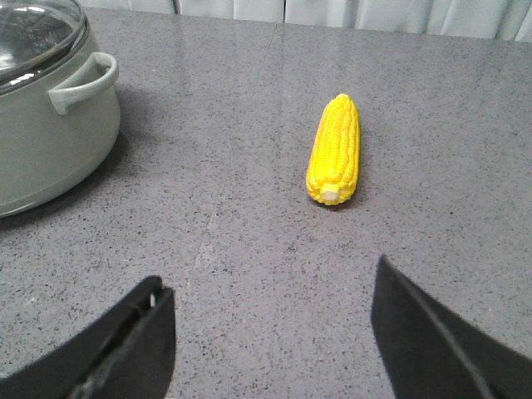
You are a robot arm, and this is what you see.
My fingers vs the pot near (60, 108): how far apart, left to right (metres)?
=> 0.179 to the left
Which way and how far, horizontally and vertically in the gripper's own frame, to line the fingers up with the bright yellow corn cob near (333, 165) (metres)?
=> 0.063 to the right, 0.046 down
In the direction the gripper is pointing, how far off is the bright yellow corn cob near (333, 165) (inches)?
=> 11.0
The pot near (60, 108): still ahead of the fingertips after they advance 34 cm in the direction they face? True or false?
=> false
